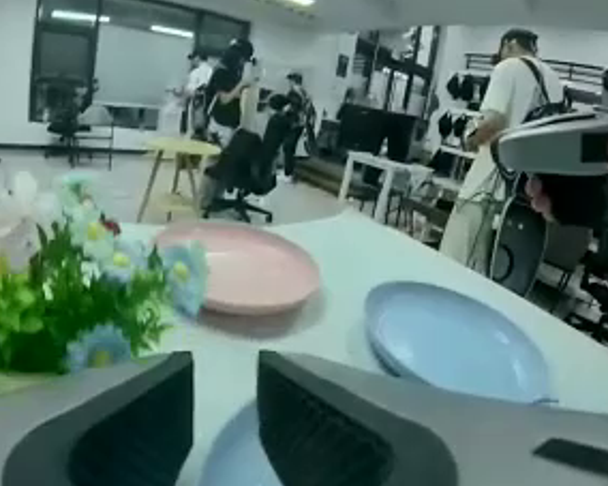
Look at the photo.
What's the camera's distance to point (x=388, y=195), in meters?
It's 3.303 m away.
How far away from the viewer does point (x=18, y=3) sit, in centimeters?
It's 252.6 cm away.
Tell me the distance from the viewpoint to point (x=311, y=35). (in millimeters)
5450 mm.
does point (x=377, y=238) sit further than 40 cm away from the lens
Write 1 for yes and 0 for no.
1
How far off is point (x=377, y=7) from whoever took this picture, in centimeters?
Its depth is about 387.0 cm.
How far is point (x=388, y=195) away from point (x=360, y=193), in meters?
approx 0.701 m
